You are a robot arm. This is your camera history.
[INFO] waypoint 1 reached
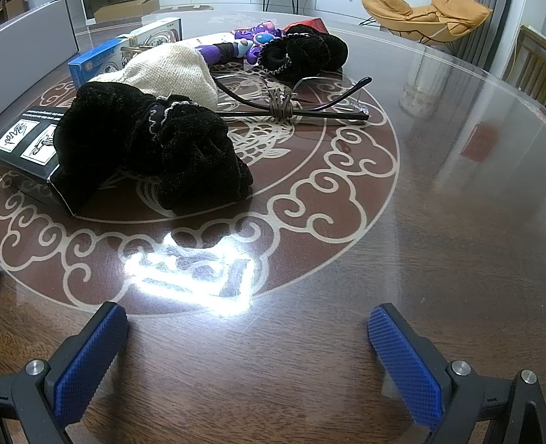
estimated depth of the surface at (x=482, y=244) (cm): 14
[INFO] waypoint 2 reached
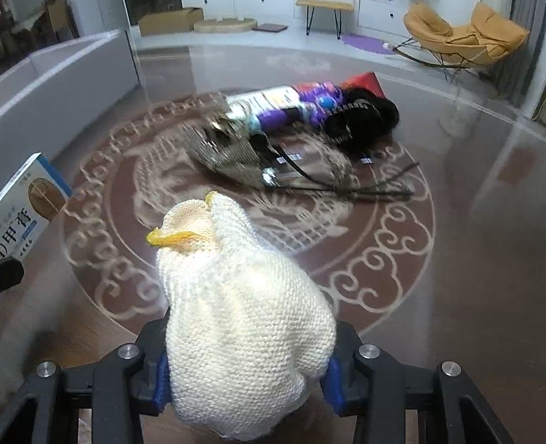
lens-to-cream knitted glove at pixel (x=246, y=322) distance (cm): 7
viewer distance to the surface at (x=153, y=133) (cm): 29
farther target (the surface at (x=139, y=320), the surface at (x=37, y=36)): surface at (x=37, y=36)
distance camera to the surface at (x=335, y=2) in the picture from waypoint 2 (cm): 190
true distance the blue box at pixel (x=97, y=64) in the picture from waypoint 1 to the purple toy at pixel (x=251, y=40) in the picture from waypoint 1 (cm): 14
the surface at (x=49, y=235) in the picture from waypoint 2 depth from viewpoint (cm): 20
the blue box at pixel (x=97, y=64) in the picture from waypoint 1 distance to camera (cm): 18
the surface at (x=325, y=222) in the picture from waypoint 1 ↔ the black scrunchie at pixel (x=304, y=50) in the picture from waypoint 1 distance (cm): 15
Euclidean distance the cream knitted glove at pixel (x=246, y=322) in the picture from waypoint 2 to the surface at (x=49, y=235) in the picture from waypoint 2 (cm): 23
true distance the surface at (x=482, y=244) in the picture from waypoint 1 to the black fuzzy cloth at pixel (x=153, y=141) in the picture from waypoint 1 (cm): 19
